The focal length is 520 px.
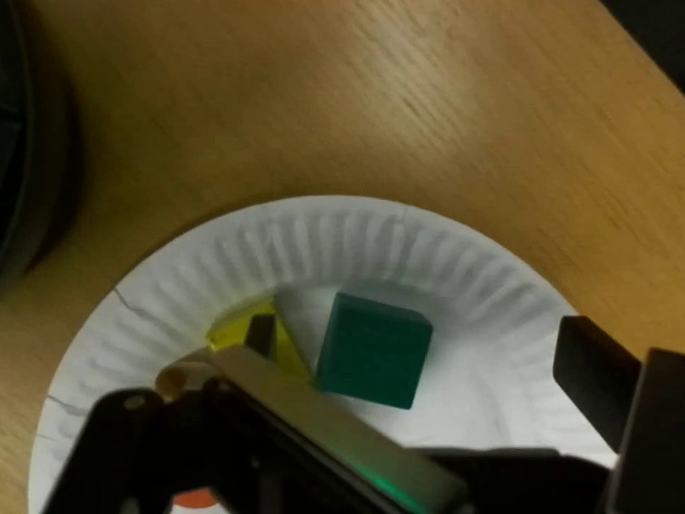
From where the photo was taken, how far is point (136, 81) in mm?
196

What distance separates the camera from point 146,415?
97 millimetres

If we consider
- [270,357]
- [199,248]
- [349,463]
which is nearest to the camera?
[349,463]

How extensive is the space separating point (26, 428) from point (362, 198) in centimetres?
16.1

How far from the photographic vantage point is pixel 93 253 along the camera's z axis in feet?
0.65

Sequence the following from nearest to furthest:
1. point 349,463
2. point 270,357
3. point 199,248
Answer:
point 349,463 < point 270,357 < point 199,248

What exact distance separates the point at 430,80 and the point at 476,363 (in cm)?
11.1

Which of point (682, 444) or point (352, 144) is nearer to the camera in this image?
point (682, 444)

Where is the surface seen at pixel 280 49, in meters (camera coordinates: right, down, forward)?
(-0.024, -0.079, 0.199)

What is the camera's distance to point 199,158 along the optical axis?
0.20m

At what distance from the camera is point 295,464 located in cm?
8.8

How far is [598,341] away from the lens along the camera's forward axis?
14.3 cm

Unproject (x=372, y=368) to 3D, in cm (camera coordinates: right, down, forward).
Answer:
(1.0, 3.9, 18.3)

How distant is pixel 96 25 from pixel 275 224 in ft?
0.33

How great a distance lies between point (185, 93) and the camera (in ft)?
0.65

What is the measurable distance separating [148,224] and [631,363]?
166 mm

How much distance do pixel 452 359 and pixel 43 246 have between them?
16.5cm

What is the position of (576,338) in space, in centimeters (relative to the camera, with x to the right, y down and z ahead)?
(6.6, 2.3, 15.1)

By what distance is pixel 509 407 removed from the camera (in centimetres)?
21.0

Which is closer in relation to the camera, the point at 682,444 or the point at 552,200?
the point at 682,444

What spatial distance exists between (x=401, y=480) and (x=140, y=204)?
159mm

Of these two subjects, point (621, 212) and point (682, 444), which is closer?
point (682, 444)

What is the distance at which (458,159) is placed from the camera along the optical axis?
0.673 ft
